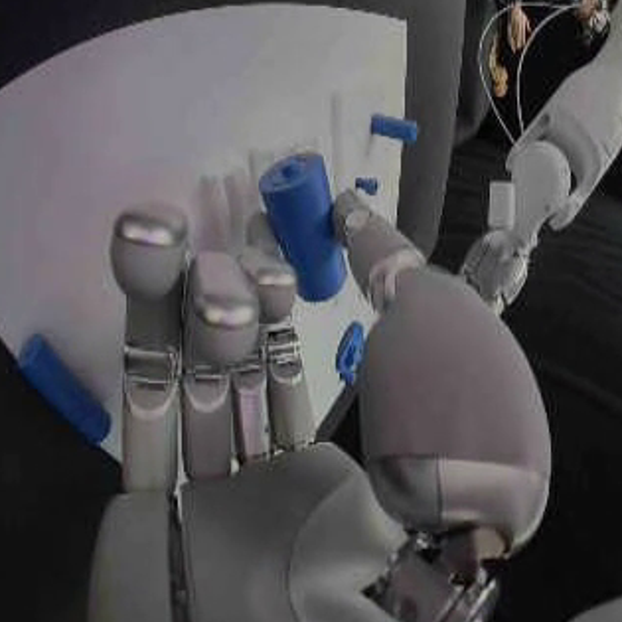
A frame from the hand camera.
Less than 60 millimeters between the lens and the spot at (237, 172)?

no

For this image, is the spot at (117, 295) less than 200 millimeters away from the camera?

yes

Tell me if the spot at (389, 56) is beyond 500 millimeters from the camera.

no

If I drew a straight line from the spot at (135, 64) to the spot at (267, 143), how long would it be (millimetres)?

84

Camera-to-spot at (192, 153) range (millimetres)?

112

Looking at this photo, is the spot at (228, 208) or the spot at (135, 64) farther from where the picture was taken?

spot at (228, 208)

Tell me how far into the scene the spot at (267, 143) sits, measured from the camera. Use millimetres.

145

